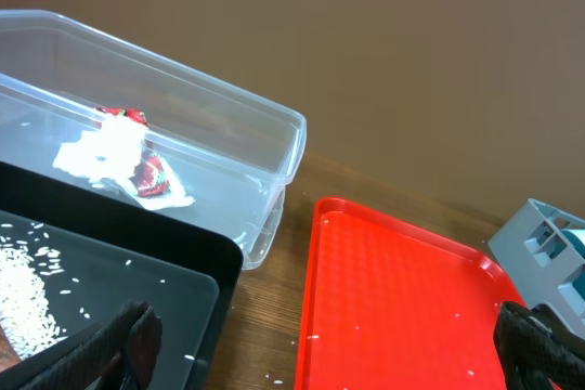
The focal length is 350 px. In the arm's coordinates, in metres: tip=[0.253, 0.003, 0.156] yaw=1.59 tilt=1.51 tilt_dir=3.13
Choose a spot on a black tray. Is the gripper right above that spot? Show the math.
Black tray: pixel (85, 218)
Spot straight below the gripper: below the image
Error right in the image ≈ -0.148 m
Error up in the image ≈ 0.168 m
Image right, in the arm's axes = (cos(yaw), sin(yaw)) = (cos(1.59), sin(1.59)) = (-0.019, 1.000)
Image up, in the arm's axes = (-sin(yaw), cos(yaw)) = (-1.000, -0.019)
Move = error right × image right + error up × image up = -0.148 × (-0.019, 1.000) + 0.168 × (-1.000, -0.019) = (-0.165, -0.151) m
Goal = tip + move = (0.253, 0.003) + (-0.165, -0.151) = (0.088, -0.148) m
Distance to move = √((-0.165)² + (-0.151)²) = 0.224 m
Lined up (within 0.02 m)? 0.224 ≥ 0.02, so no
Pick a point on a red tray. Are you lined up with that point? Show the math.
Red tray: pixel (407, 290)
Spot straight below the gripper: below the image
Error right in the image ≈ 0.170 m
Error up in the image ≈ 0.226 m
Image right, in the arm's axes = (cos(yaw), sin(yaw)) = (cos(1.59), sin(1.59)) = (-0.019, 1.000)
Image up, in the arm's axes = (-sin(yaw), cos(yaw)) = (-1.000, -0.019)
Move = error right × image right + error up × image up = 0.170 × (-0.019, 1.000) + 0.226 × (-1.000, -0.019) = (-0.229, 0.166) m
Goal = tip + move = (0.253, 0.003) + (-0.229, 0.166) = (0.024, 0.169) m
Distance to move = √((-0.229)² + 0.166²) = 0.283 m
Lined up (within 0.02 m)? 0.283 ≥ 0.02, so no
